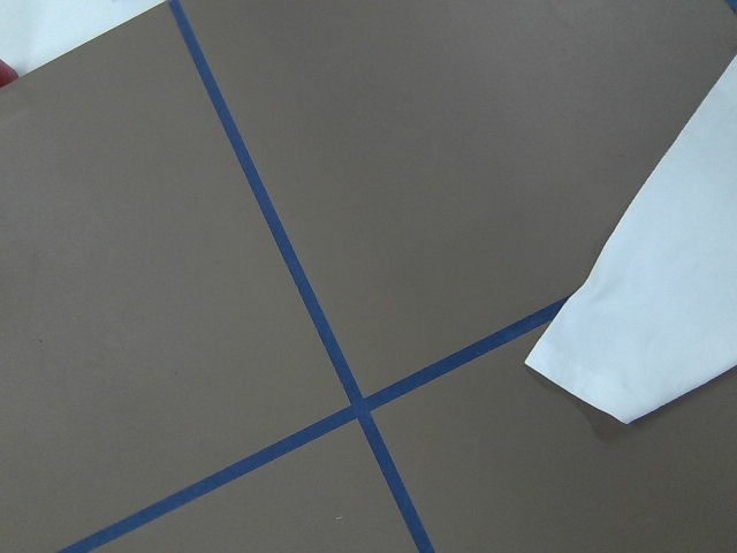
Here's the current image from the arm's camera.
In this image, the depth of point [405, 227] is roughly 0.415 meters.
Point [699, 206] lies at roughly 0.389 meters from the camera.
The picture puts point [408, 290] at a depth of 0.404 meters.
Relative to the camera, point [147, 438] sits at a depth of 0.404 meters.
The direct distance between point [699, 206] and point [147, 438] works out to 0.443 meters.
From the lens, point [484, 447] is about 0.374 meters away.
